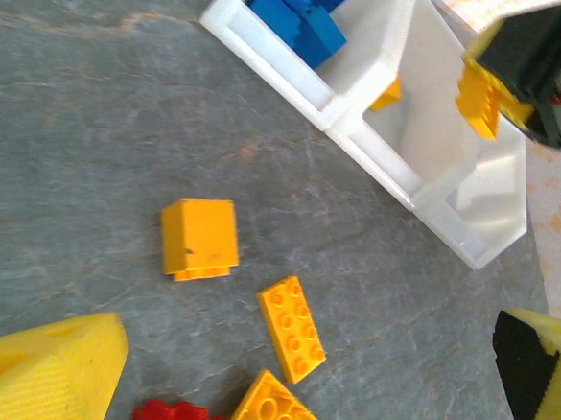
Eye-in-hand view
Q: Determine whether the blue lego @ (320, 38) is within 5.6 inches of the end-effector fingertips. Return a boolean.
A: False
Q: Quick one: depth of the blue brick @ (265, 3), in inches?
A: 11.1
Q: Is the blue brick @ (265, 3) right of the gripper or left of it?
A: left
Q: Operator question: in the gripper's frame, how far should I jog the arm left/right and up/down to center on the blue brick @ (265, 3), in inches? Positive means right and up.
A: -1.3, 3.0
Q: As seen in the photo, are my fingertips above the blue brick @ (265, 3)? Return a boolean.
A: False
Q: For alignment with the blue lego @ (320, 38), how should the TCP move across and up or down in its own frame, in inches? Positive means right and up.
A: 0.4, 1.9
